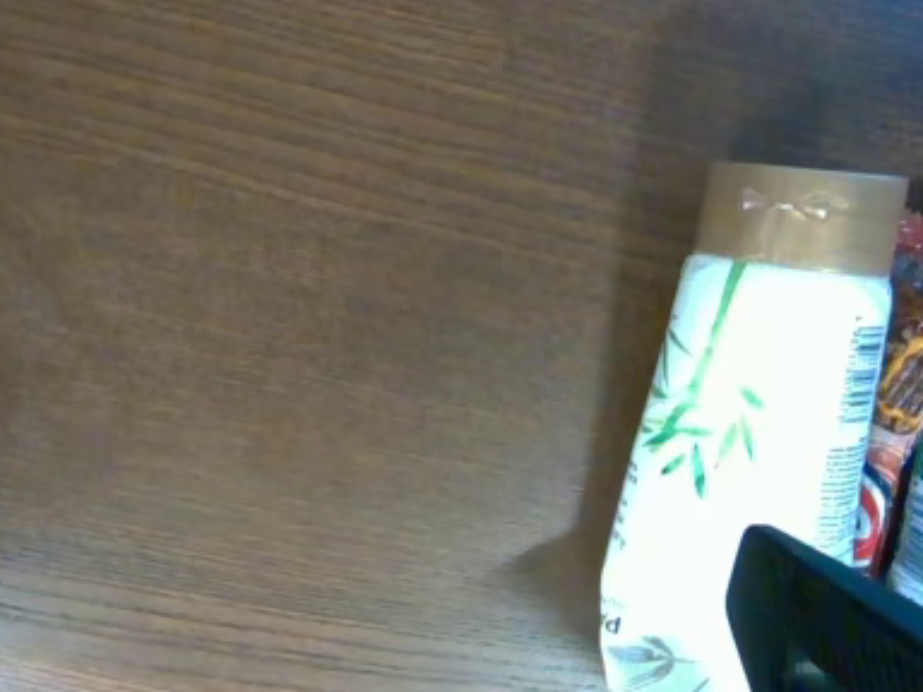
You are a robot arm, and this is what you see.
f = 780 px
What direction, left or right, puts the gripper in line with the barcode at (x=868, y=337)? Answer in a sentence.
With respect to the fingers, the barcode at (x=868, y=337) is located on the right.
How far past the fingertips, in the pointing direction, is the barcode at (x=868, y=337)? Roughly is fine. Answer in a sentence.
Along where the gripper points, the separation between its tips and the barcode at (x=868, y=337) is 102 mm.
